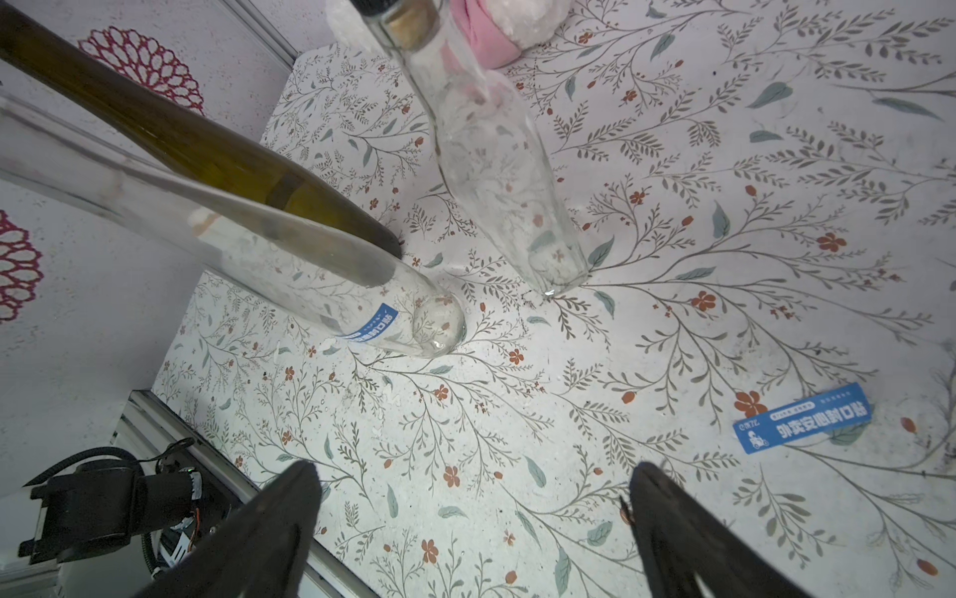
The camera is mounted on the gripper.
fingertip-to-dark olive bottle located at (x=207, y=150) lateral offset: Left by 20.8 centimeters.
distance, fingertips to the loose blue label located at (x=805, y=419): 26.5 centimeters.
the dark olive bottle located at (x=207, y=150) axial distance ahead of gripper: 21.2 centimeters.
